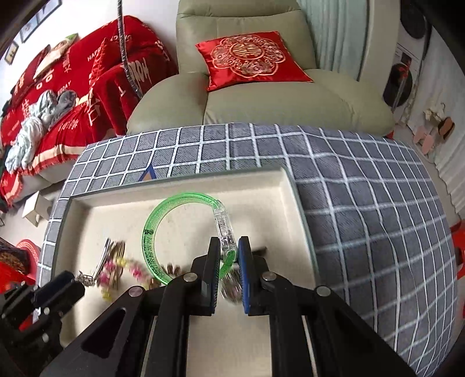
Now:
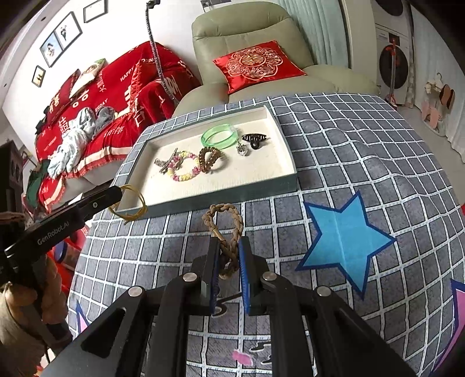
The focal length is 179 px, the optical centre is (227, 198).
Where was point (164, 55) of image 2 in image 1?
[141, 34]
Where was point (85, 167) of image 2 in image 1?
[39, 164]
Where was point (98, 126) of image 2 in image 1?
[56, 115]
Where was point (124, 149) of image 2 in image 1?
[78, 149]
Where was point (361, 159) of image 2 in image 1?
[398, 299]
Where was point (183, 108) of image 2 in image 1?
[144, 109]
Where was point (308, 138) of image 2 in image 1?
[345, 256]
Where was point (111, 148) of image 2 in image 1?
[64, 146]
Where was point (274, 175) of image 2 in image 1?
hidden
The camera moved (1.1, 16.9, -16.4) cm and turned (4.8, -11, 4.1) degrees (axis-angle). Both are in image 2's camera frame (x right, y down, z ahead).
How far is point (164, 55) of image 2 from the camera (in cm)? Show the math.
In image 1: (141, 34)
Lens distortion: too large to triangulate
Estimated depth ≈ 106.2 cm
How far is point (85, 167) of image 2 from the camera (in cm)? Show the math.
In image 1: (39, 164)
Lens distortion: too large to triangulate
Estimated depth ≈ 103.3 cm
